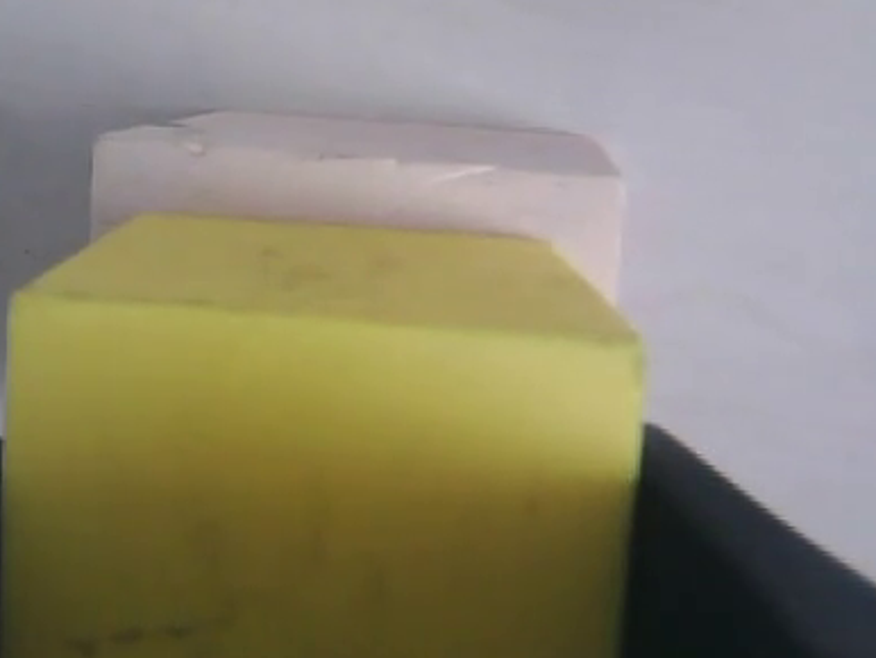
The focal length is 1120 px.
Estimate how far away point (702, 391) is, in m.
0.237
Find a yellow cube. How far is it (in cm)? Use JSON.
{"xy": [325, 461], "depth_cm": 10.1}
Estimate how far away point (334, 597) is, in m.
0.101
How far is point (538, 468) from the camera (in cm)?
10.0
